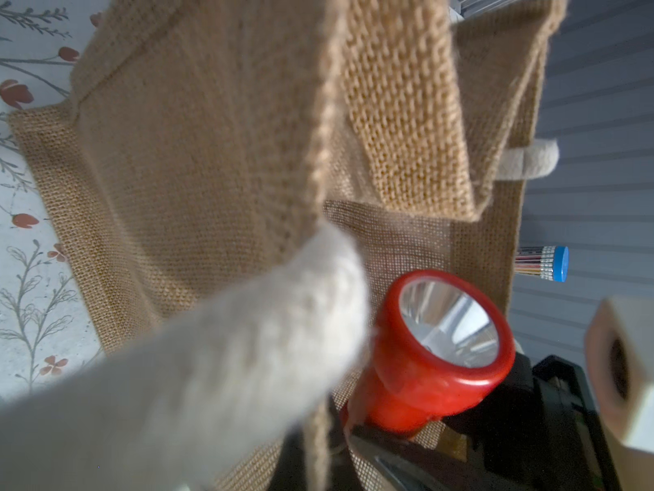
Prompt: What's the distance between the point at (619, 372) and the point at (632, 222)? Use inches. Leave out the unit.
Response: 25

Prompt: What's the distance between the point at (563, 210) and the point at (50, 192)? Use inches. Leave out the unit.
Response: 31

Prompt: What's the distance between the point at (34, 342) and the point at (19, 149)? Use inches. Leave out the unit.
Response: 5

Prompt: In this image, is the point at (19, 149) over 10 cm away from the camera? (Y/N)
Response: Y

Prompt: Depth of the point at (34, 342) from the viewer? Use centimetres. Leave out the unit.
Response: 18

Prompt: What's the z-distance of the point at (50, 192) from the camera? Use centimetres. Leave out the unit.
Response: 17

